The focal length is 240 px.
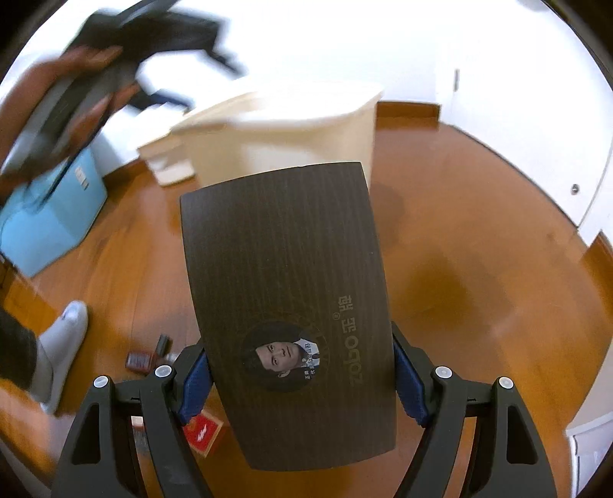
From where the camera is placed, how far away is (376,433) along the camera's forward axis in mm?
89

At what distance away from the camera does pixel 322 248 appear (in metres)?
0.091

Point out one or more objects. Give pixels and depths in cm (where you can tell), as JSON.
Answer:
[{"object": "dark wood-grain box", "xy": [287, 291], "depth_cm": 8.9}, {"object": "light blue box", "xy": [50, 215]}, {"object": "cream bin", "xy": [284, 142]}, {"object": "grey slipper", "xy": [65, 337]}]

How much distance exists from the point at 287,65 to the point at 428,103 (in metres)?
0.690

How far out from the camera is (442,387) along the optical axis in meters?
0.064

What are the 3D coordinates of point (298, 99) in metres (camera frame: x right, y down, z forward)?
(-0.011, -0.247, 0.300)

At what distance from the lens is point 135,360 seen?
0.279 meters

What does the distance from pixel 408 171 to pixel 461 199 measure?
0.504ft

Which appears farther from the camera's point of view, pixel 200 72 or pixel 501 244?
pixel 200 72

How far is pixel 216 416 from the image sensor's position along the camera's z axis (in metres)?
0.237

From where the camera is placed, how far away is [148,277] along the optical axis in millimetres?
400

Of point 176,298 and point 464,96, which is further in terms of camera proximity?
point 464,96

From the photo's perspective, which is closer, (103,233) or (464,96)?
(103,233)

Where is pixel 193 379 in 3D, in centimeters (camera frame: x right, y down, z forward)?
(-4.1, 4.3, 7.1)

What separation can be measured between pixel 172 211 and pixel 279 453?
604 mm

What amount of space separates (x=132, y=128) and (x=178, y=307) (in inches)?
32.31

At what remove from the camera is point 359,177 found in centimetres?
9.6

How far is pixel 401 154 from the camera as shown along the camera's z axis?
59.7 centimetres
